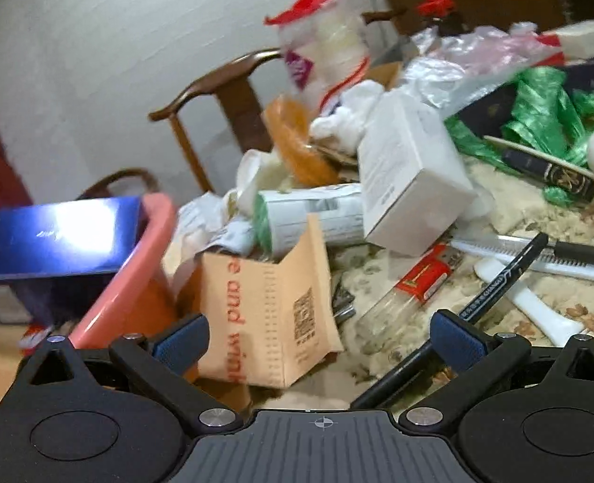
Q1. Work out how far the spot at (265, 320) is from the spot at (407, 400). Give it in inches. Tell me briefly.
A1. Roughly 3.7 inches.

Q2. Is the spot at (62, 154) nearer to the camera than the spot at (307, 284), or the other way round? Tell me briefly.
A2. The spot at (307, 284) is closer.

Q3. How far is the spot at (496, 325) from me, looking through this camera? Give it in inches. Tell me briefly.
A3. Somewhere near 6.1 inches.

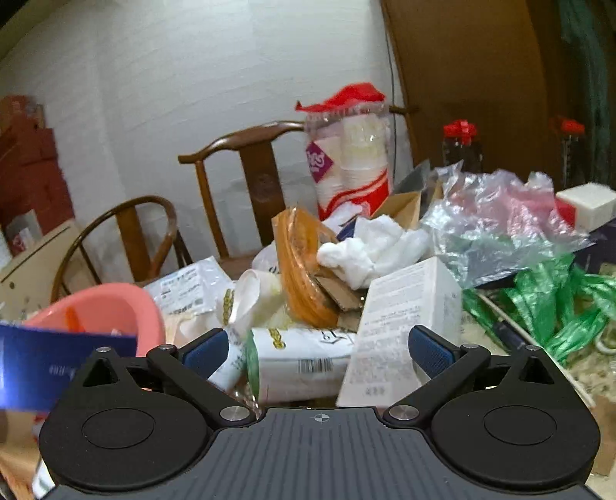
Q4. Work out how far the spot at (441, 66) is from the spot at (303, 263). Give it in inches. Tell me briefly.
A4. Roughly 44.6 inches.

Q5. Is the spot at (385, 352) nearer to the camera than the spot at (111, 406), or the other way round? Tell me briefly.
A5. The spot at (111, 406) is closer.

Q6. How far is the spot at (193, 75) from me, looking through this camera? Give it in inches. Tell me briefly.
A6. Somewhere near 37.4 inches.

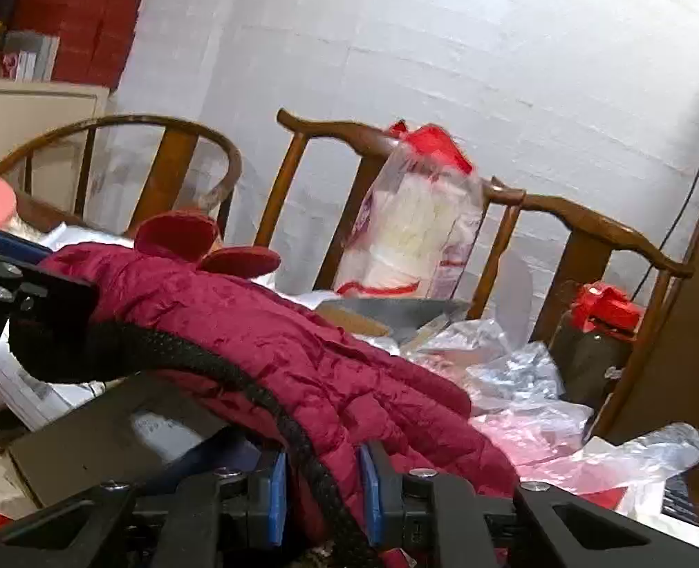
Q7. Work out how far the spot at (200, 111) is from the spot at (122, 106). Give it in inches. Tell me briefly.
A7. Roughly 11.7 inches.

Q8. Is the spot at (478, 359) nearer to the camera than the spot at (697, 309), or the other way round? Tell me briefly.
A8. The spot at (478, 359) is closer.

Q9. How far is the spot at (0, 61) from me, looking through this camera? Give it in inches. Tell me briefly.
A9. Somewhere near 43.2 inches.

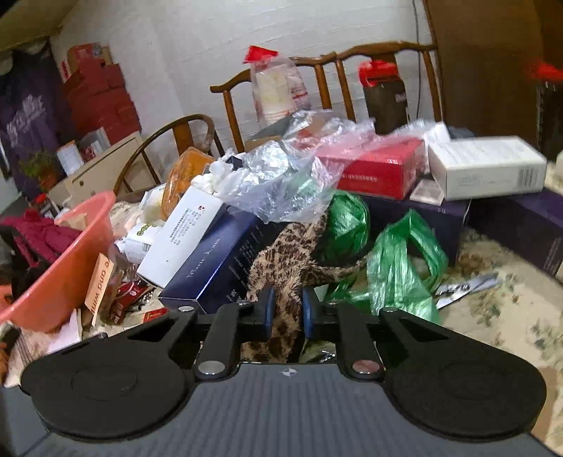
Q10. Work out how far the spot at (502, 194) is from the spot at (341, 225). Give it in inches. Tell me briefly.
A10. Roughly 6.0 inches.

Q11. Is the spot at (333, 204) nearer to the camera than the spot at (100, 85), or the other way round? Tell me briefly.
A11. The spot at (333, 204) is closer.

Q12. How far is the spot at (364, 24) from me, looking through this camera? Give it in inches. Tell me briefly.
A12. Somewhere near 36.5 inches.

